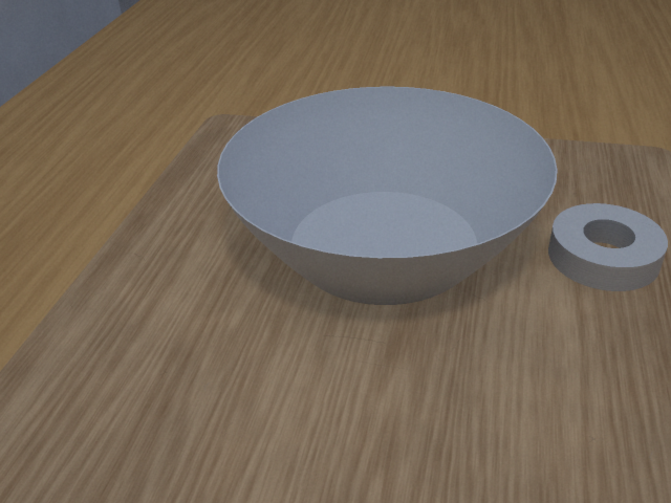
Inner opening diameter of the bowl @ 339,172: 21 centimeters
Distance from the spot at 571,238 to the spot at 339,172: 17 centimeters
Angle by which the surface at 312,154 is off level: 57°
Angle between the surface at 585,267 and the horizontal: 90°
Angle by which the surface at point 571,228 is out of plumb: 90°
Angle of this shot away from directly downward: 53°
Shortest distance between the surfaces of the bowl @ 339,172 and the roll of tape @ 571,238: 3 centimeters
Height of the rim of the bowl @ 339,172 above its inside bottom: 7 centimeters
